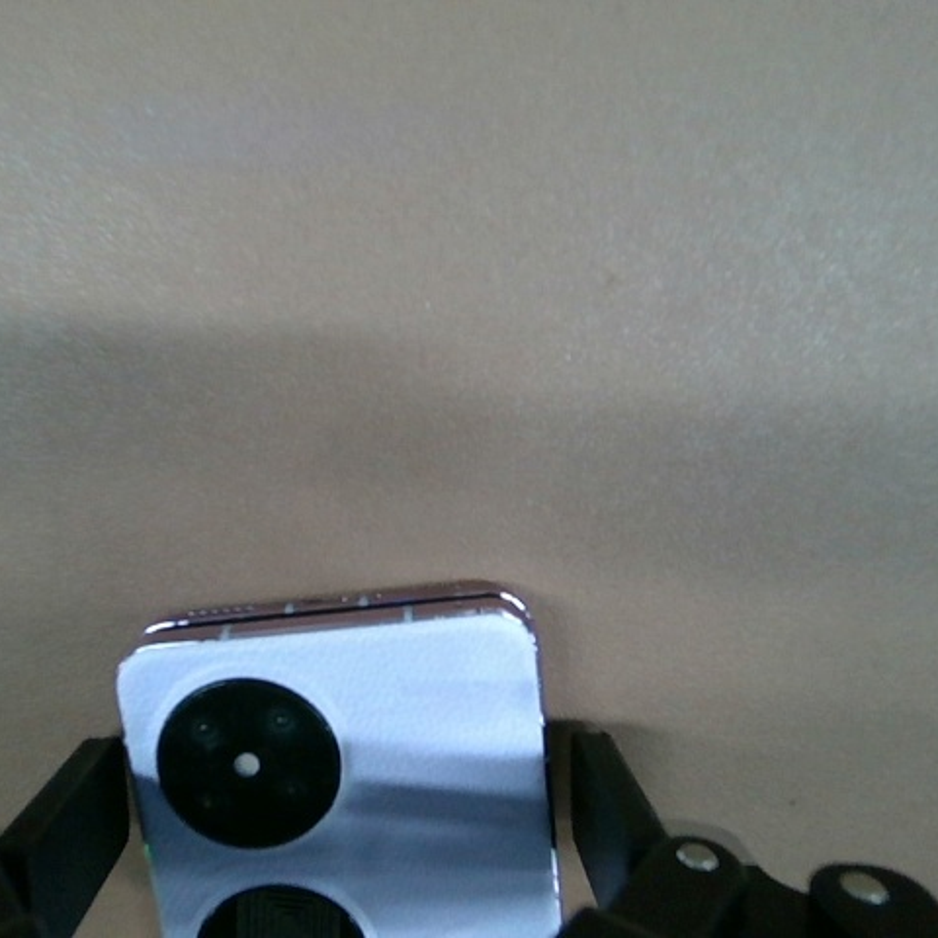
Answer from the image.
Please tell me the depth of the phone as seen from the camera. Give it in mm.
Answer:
127 mm
